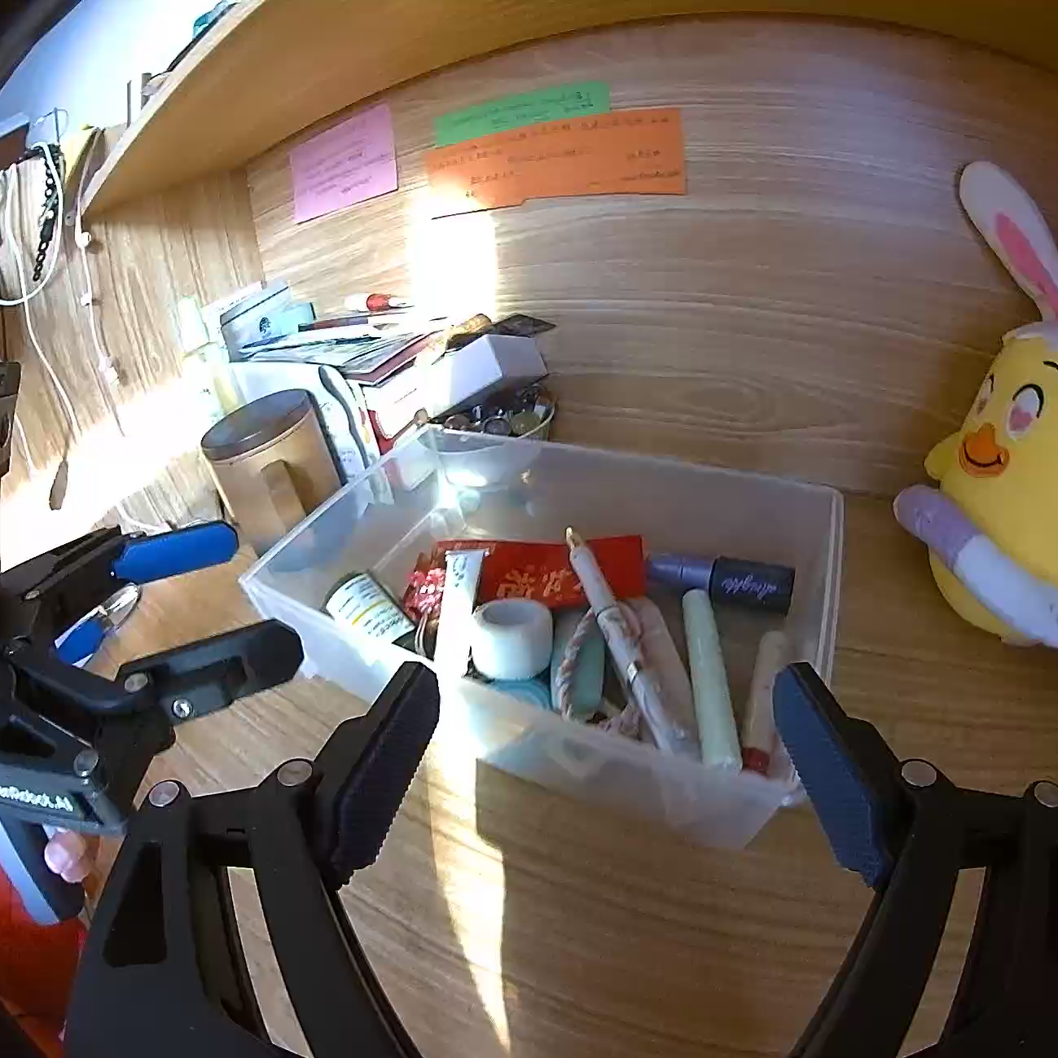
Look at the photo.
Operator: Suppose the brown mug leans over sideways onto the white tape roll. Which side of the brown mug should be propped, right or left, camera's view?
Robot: Right
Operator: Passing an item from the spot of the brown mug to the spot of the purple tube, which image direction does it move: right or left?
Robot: Right
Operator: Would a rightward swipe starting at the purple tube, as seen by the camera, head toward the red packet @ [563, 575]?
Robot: No
